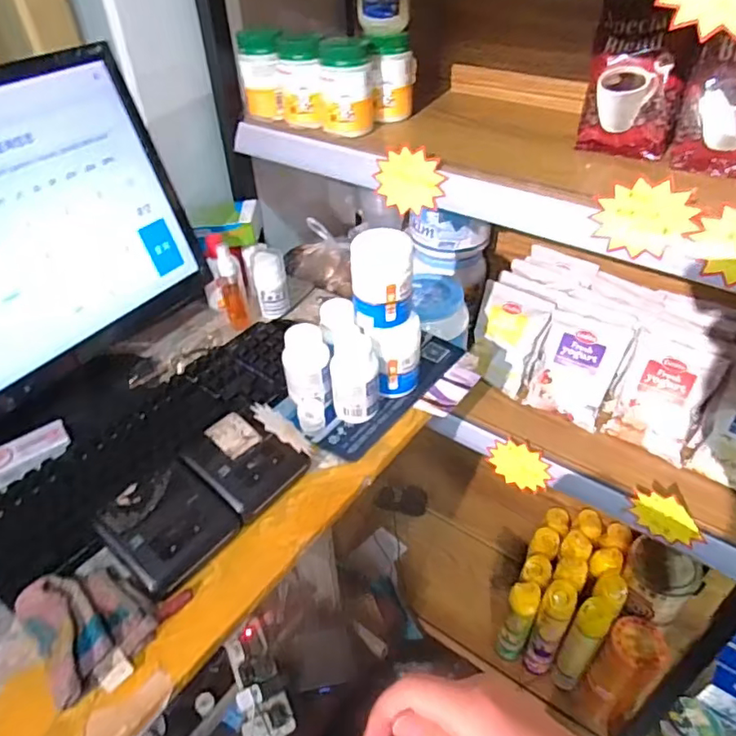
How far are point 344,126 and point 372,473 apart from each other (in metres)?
0.459

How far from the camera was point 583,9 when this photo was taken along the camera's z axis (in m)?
0.737

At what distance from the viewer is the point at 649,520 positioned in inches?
29.63

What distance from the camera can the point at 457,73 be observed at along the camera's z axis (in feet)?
2.952

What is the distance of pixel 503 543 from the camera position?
4.714 ft

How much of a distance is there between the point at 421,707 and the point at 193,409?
46.3 centimetres

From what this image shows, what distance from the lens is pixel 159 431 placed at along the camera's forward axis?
25.93 inches

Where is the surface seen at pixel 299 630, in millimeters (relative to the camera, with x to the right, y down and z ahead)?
(-141, 539, 1145)

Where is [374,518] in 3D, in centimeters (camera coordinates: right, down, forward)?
(2.1, 43.7, 161.6)

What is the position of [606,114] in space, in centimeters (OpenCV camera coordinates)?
(28.6, -30.3, 66.6)

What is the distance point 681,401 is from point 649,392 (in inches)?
1.71

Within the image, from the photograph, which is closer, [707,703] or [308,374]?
[308,374]

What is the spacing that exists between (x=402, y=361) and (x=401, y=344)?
2.0cm

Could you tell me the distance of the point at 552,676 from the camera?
1.198m

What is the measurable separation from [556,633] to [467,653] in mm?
283

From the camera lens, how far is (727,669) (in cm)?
106.8

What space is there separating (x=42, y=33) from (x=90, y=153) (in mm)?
144

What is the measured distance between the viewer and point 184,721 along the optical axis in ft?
3.588

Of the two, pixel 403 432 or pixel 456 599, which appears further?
pixel 456 599

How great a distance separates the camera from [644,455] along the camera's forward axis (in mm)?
814

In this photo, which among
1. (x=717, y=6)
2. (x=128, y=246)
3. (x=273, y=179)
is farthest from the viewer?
(x=273, y=179)

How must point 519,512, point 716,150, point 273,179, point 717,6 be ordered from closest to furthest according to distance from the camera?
point 717,6 < point 716,150 < point 273,179 < point 519,512

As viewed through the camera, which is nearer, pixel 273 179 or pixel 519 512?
pixel 273 179
